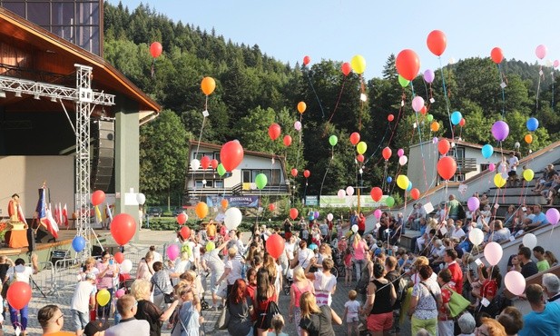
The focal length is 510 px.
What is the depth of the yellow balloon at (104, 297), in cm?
798.8
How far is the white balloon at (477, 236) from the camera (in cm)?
861.7
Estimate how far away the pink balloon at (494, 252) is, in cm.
702.0
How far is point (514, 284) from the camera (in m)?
6.020
